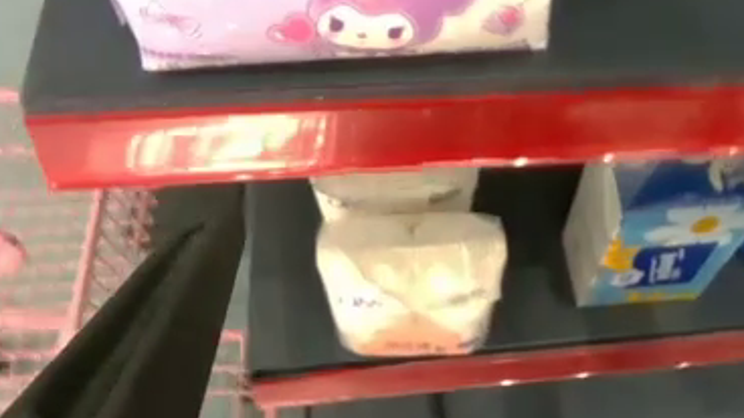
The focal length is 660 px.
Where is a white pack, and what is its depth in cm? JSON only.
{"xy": [411, 271], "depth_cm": 58.3}
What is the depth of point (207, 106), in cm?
31.0
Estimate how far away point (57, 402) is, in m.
0.080
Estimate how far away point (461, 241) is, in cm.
58.9
